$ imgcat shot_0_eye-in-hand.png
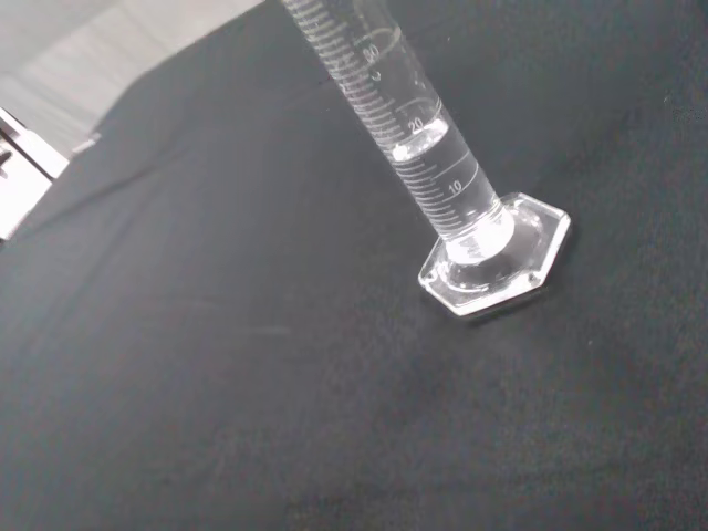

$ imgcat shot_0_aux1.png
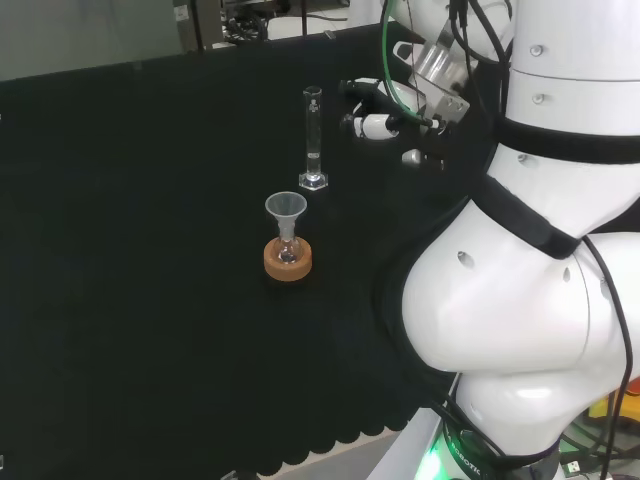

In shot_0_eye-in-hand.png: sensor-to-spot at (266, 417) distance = 0.28 m.
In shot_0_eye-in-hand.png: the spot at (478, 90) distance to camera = 0.37 m.
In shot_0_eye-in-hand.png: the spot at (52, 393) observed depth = 0.41 m.
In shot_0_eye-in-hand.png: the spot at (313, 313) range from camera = 0.31 m.
